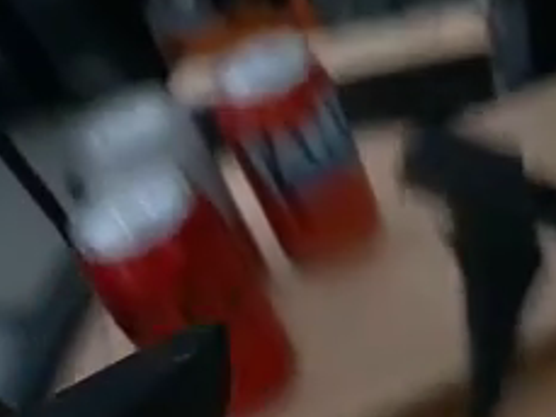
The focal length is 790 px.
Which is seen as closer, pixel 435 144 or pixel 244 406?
pixel 435 144

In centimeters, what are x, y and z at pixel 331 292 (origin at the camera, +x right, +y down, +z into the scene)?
(3.2, 4.8, 45.2)

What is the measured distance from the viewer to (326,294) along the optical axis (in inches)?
17.78

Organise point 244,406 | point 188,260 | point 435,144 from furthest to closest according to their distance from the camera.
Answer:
point 244,406, point 188,260, point 435,144

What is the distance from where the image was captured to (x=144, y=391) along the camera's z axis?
8.3 cm

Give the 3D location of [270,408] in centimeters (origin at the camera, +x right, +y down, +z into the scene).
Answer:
(-0.2, 10.0, 39.6)

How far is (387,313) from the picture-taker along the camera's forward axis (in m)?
0.422

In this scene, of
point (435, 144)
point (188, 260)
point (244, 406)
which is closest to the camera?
point (435, 144)

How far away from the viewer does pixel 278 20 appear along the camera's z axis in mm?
2207

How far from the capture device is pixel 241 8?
216.7 cm

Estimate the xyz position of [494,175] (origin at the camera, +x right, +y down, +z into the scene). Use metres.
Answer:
(0.064, -0.010, 0.224)

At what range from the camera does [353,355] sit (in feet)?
1.341

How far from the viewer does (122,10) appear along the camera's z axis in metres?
2.931

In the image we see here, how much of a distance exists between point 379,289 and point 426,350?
0.057 meters

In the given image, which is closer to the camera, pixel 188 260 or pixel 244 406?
pixel 188 260

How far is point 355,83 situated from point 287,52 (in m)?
0.289

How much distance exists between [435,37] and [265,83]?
0.363m

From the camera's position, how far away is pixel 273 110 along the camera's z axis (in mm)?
407

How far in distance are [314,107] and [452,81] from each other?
0.898 ft

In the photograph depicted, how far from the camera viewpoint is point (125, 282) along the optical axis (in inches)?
13.42

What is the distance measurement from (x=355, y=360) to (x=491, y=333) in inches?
6.91

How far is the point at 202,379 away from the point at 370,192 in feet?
1.207
